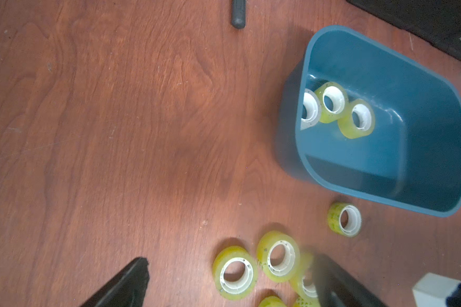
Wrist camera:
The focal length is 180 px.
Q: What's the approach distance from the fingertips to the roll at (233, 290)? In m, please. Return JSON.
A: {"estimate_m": 0.05}
